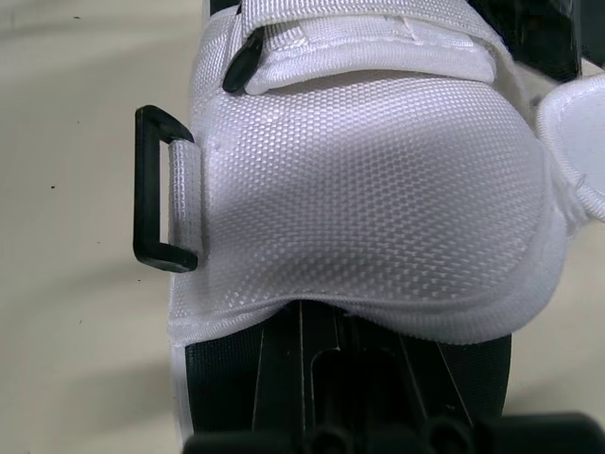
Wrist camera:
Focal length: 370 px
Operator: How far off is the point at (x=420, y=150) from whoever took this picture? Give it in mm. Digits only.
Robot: 69
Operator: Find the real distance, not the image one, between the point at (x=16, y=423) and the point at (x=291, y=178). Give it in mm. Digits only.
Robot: 130
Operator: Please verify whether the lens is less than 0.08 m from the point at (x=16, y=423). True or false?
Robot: False
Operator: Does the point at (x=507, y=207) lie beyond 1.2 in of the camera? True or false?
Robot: True
